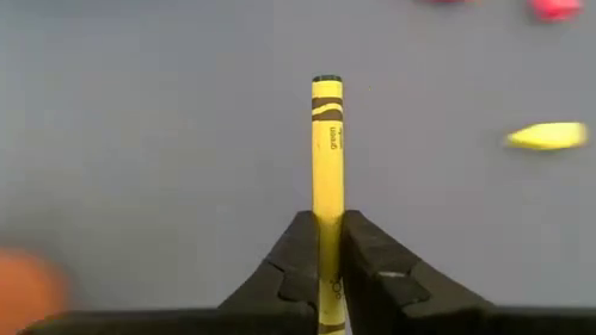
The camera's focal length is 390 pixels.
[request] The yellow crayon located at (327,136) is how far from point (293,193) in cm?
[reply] Looks like 7.9 cm.
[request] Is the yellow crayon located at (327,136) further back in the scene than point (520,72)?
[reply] No
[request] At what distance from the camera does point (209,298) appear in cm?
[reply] The depth is 17.4 cm.
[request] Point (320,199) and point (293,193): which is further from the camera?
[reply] Point (293,193), by depth.
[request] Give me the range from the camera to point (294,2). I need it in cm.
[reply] Roughly 18.7 cm from the viewpoint.
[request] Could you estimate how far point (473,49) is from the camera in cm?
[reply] Somewhere near 18.0 cm.
